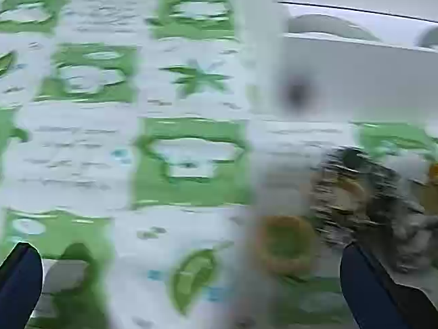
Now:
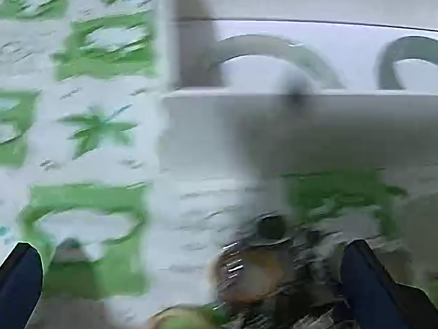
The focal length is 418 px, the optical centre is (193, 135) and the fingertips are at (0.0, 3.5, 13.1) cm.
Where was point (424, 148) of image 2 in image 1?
out of view
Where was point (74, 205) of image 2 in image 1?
[183, 135]
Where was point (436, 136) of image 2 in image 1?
out of view
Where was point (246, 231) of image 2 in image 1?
[331, 160]
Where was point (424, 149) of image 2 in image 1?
out of view
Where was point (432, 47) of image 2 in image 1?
out of view
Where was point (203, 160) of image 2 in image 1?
[290, 106]
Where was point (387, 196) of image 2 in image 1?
[433, 144]
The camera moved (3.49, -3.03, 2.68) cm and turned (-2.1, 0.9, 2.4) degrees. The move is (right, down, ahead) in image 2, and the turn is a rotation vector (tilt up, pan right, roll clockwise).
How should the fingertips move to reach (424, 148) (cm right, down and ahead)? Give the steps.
Same point in image 1: out of view, so can't triangulate
Depth ≈ 14.7 cm
Right of the camera ≈ 9.1 cm
Down from the camera ≈ 0.5 cm
Offset = (right, down, depth) − fingertips = (9.1, 0.5, 14.7) − (0.0, 3.5, 13.1) = (9.1, -3.0, 1.6) cm
Is that point where the fingertips would close? no
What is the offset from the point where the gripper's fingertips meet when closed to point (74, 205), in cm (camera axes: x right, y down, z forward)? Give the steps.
Same point in image 1: (183, 135)
Lens distortion: small
Without the rotation = (183, 135) rotated by (2.1, -0.9, -2.4) degrees = (176, 120)
Parallax in x = 176 − 74 = 102 px
Pixels from centre = 176 − 193 = -17 px
Depth = (focal length × move right − pixels from centre × move ahead) ÷ parallax = (418 × 3.49 − (-17) × 2.68) ÷ 102 = (1458.82 − (-45.56)) ÷ 102 = 1504.38 ÷ 102 = 14.7 cm
Right of the camera ≈ -4.4 cm
Down from the camera ≈ 2.6 cm
Offset = (right, down, depth) − fingertips = (-4.4, 2.6, 14.7) − (0.0, 3.5, 13.1) = (-4.4, -0.9, 1.6) cm
Is that point where the fingertips would close? no
